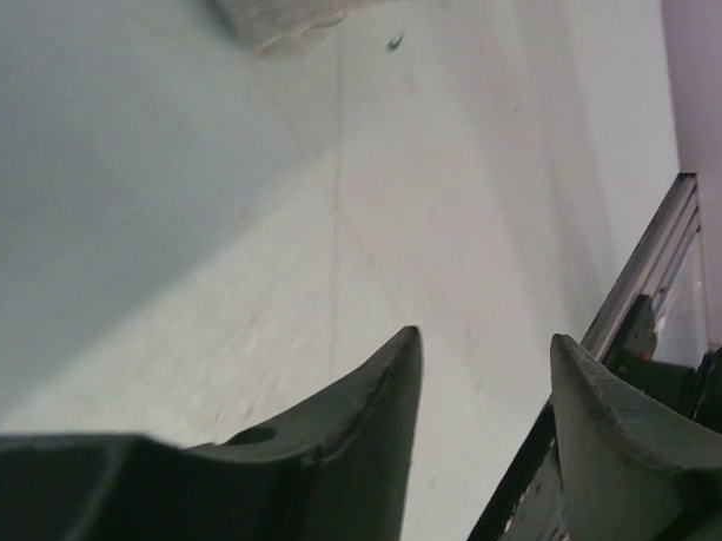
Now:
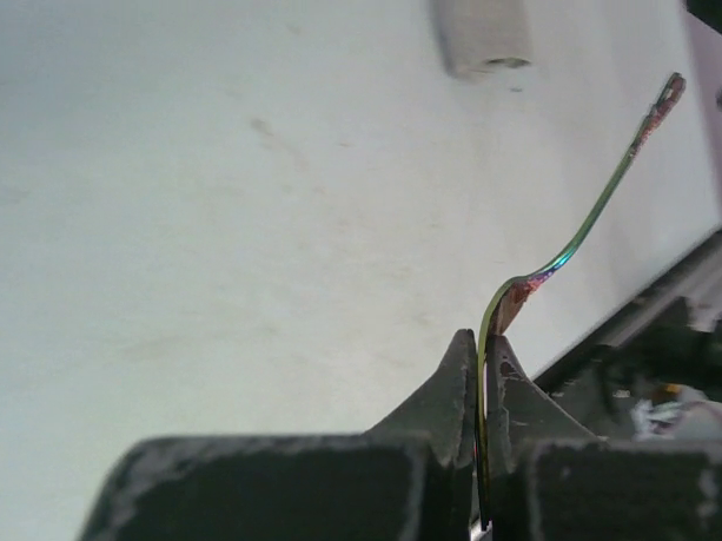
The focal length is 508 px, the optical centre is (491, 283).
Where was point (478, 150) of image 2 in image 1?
[332, 201]
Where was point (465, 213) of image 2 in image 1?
[324, 345]
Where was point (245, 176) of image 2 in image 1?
out of view
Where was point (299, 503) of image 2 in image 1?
on the gripper
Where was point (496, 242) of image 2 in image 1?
hidden
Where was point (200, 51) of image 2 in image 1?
out of view
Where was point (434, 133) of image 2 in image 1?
[213, 204]
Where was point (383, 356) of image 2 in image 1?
out of view
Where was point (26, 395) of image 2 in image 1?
out of view
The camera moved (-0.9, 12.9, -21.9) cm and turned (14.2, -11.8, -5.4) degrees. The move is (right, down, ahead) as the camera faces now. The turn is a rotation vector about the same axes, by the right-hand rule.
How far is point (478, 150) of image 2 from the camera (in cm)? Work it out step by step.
Match in image 1: (332, 201)
Lens distortion: small
Without the rotation = (332, 201) rotated by (-14.2, 11.8, 5.4) degrees = (445, 320)
Disparity in y = 320 − 150 = 170 px
Pixels from centre = 320 − 283 = 37 px
Depth = (focal length × move down − pixels from centre × move ahead) / disparity = (508 × 12.9 − 37 × (-21.9)) / 170 = (6553.2 − (-810.3)) / 170 = 7363.5 / 170 = 43.3 cm
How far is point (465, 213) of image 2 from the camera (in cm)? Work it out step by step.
Match in image 1: (324, 345)
Lens distortion: small
Without the rotation = (324, 345) rotated by (-14.2, 11.8, 5.4) degrees = (417, 462)
Disparity in y = 462 − 213 = 249 px
Pixels from centre = 462 − 283 = 179 px
Depth = (focal length × move down − pixels from centre × move ahead) / disparity = (508 × 12.9 − 179 × (-21.9)) / 249 = (6553.2 − (-3920.1)) / 249 = 10473.3 / 249 = 42.1 cm
